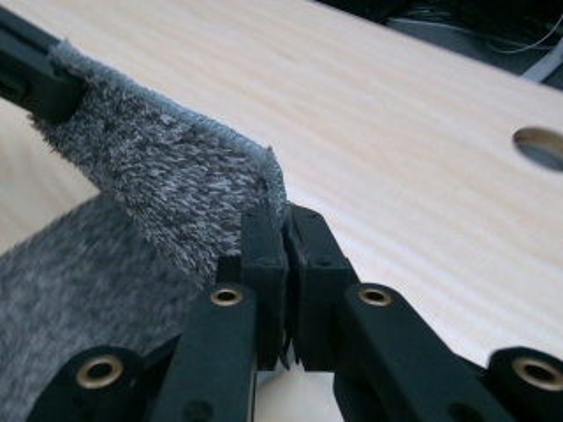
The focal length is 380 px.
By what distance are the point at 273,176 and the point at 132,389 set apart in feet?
0.19

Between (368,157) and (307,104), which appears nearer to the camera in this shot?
(368,157)

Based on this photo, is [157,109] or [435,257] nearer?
[157,109]

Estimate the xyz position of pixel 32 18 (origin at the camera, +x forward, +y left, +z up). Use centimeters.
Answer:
(37.0, 25.7, 20.0)

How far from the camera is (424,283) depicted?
212mm

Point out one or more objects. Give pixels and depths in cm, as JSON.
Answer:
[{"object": "cloth", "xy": [175, 176], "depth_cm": 11.0}]

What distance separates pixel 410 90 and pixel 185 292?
253 millimetres

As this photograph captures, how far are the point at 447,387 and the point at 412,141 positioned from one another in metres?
0.26

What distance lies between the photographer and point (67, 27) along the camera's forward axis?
1.189ft

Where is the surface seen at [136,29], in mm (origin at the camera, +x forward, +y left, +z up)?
(367, 145, 182)

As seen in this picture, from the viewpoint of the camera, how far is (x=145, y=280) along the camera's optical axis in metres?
0.19

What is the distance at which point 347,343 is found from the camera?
0.07 meters

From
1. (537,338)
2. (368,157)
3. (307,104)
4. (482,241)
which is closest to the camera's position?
(537,338)

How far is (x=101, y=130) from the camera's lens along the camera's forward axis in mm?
137

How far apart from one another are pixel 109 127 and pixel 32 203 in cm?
13.1

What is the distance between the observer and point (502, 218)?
247mm

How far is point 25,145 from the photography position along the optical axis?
0.26 meters

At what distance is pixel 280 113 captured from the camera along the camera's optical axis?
0.971ft
